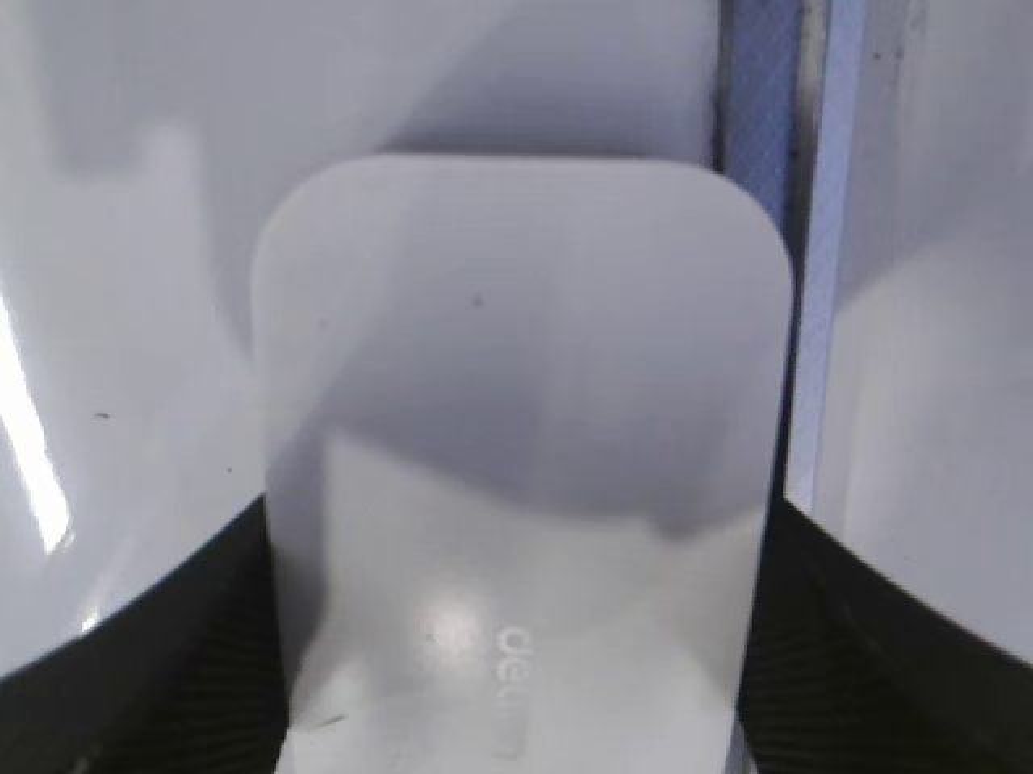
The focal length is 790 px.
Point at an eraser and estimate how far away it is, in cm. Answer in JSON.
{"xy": [518, 450], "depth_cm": 9.6}
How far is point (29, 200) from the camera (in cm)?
11.2
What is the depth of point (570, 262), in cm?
9.1
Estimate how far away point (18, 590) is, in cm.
14.0
